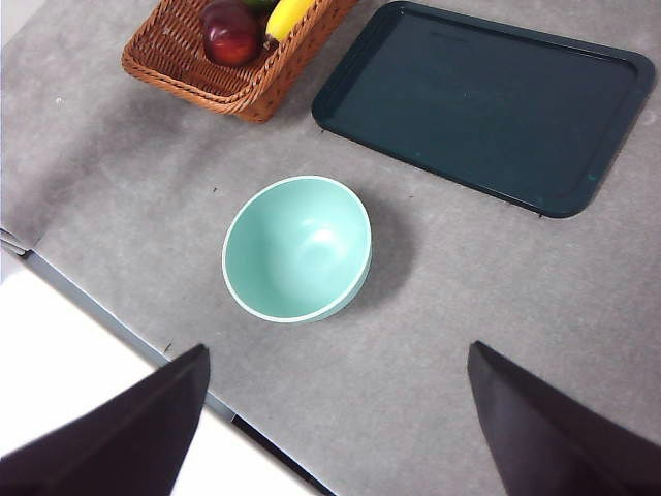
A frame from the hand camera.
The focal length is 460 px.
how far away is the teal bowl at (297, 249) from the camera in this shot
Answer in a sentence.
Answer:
Judging by eye, the teal bowl at (297, 249) is 15.5 inches from the camera.
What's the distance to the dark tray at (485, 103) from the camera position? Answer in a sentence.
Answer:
The z-distance from the camera to the dark tray at (485, 103) is 16.1 inches.
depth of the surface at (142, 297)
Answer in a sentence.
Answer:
The camera depth at the surface at (142, 297) is 17.3 inches.
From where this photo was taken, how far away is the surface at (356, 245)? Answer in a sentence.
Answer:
Relative to the camera, the surface at (356, 245) sits at a depth of 14.5 inches.
